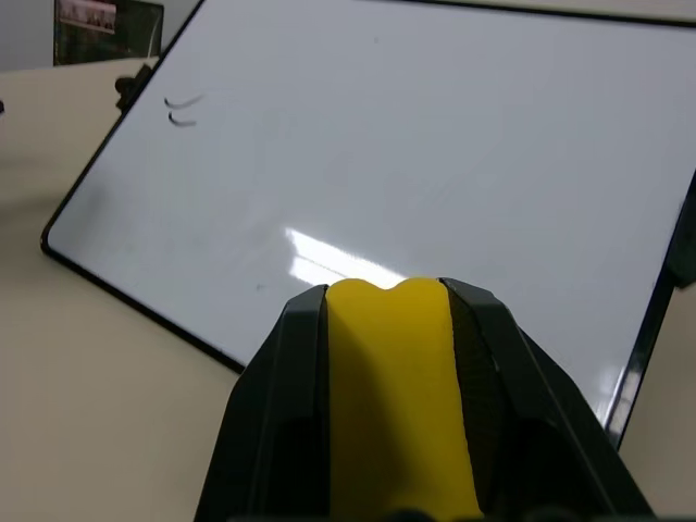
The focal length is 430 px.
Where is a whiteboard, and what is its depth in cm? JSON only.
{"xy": [377, 141], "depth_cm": 19.6}
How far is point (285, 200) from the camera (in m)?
0.199
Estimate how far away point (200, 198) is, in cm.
21.5
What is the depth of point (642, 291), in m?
0.143
